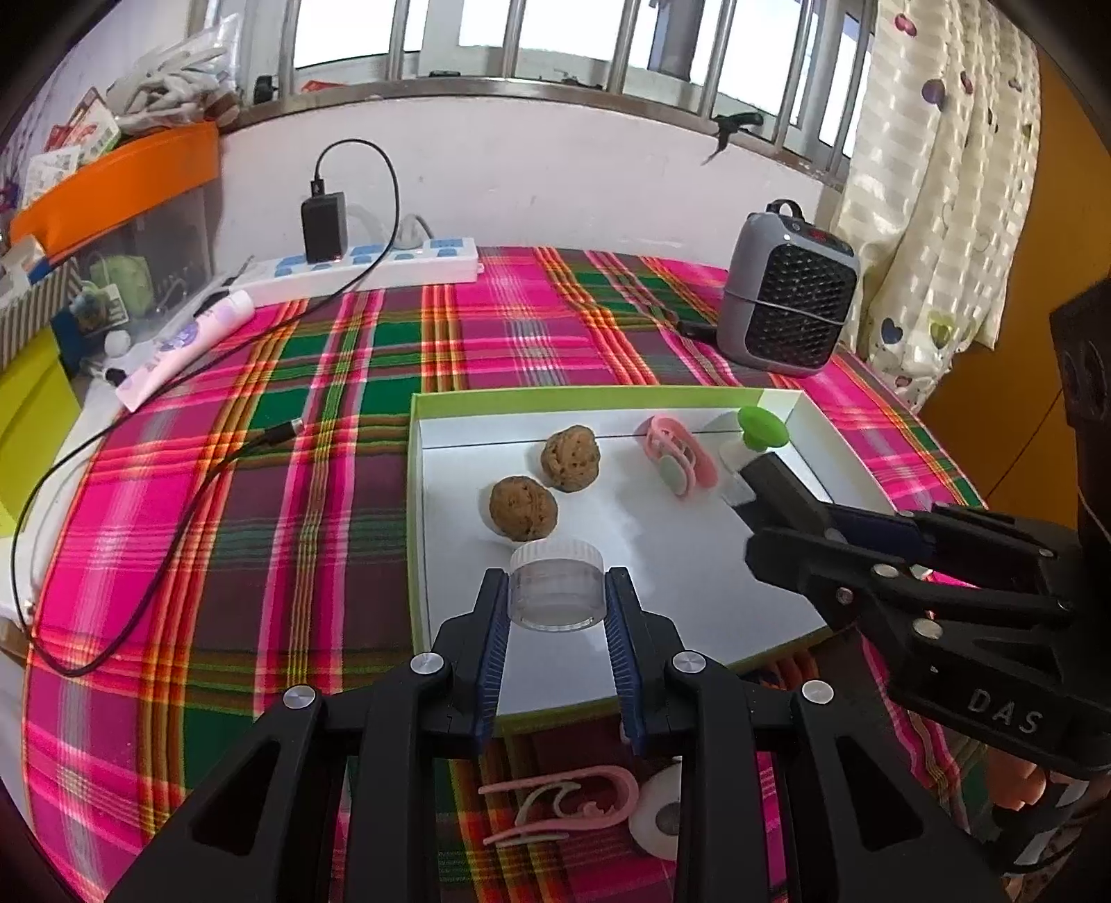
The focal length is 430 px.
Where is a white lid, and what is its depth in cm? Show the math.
Location: (557, 552)
Edges: (512, 555), (600, 554)
Size in the image = √((600 - 512)² + (555 - 554)²) = 88 px
Actual size ≈ 2.4 cm
Depth = focal length × actual size / size in the image = 430 × 2.4 / 88 = 11.7 cm
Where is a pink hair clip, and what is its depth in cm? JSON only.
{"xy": [563, 799], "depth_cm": 11.0}
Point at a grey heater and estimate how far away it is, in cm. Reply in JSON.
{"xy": [789, 298], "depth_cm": 26.8}
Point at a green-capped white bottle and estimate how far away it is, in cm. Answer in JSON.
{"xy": [753, 433], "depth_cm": 21.0}
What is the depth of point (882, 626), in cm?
7.4
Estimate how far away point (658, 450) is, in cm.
22.0
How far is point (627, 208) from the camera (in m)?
0.49
